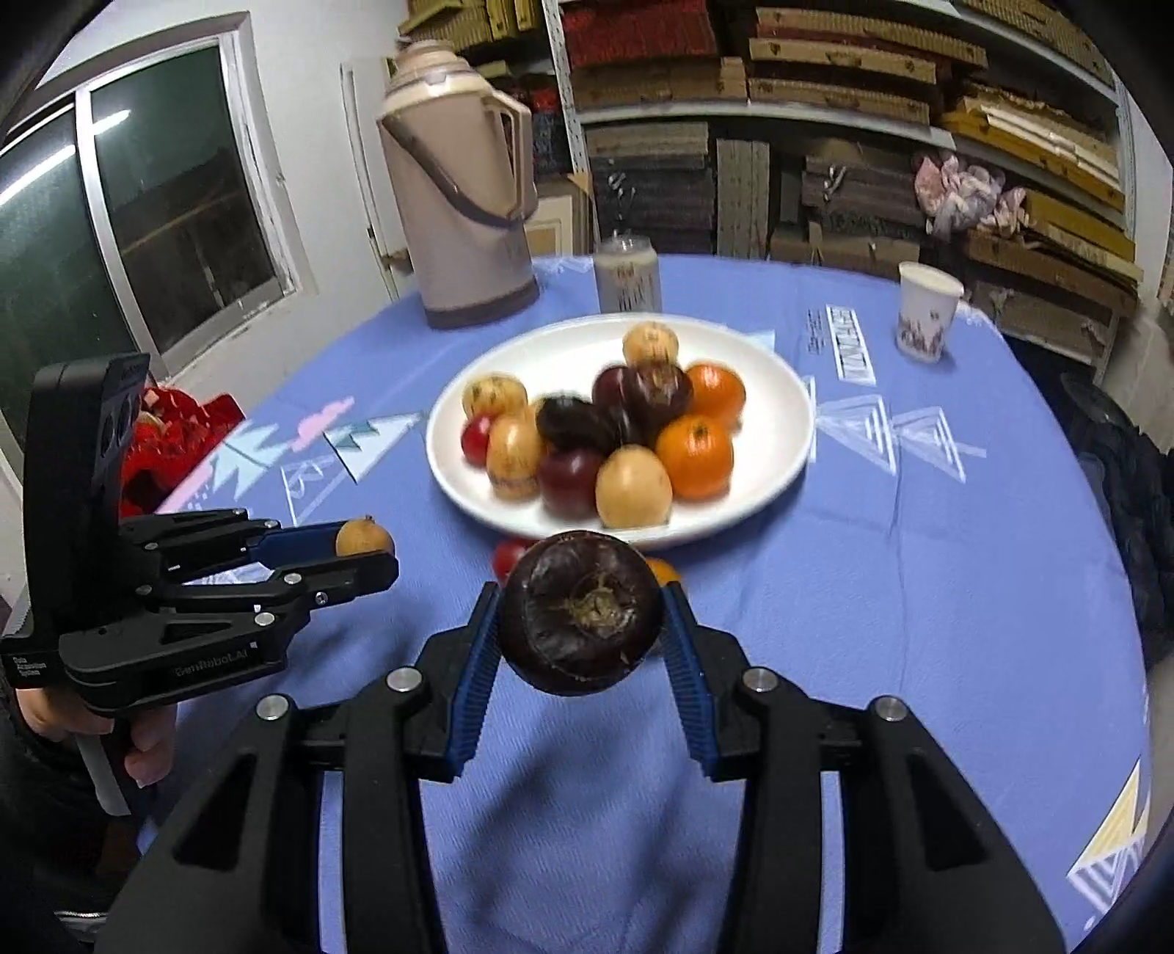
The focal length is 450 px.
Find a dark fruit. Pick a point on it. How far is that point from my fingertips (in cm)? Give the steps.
Where the fingertips would meet: pixel (584, 607), depth ≈ 12.9 cm
Dark fruit: pixel (580, 614), depth ≈ 9.9 cm
Forward = object depth - fingertip depth = 9.9 - 12.9 = -3.0 cm
Right of the fingertips ≈ -0.1 cm
Down from the fingertips ≈ -0.7 cm
Distance = √(forward² + right² + down²) = √((-3.0)² + (-0.1)² + (-0.7)²) = 3.1 cm
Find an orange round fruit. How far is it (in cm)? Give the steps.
Pixel: (695, 448)
Edges: (681, 418), (715, 495)
Apparent size = √((715 - 681)² + (495 - 418)²) = 84 px
True size ≈ 4.6 cm
Distance from the camera = focal length · true size / apparent size = 450 · 4.6 / 84 = 24.6 cm
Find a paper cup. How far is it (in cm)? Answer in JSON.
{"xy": [931, 293], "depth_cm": 29.4}
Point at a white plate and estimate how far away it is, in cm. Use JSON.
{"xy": [556, 359], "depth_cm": 37.9}
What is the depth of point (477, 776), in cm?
16.0
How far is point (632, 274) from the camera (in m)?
0.39
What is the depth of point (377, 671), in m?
0.20
